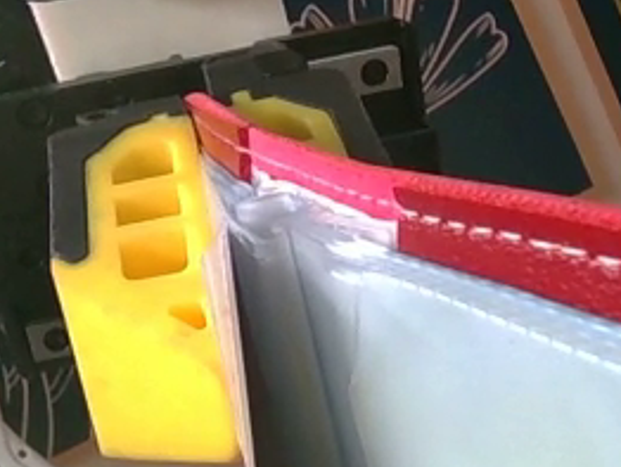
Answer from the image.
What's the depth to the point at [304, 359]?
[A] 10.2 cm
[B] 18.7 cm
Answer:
A
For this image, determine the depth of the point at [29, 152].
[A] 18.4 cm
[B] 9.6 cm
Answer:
A
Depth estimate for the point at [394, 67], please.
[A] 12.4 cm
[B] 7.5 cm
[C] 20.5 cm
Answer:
C
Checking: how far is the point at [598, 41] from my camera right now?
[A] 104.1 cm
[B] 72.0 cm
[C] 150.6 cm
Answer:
B
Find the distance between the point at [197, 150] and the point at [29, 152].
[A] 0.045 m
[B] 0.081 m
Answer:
A
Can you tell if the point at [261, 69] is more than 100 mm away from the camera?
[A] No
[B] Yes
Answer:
B
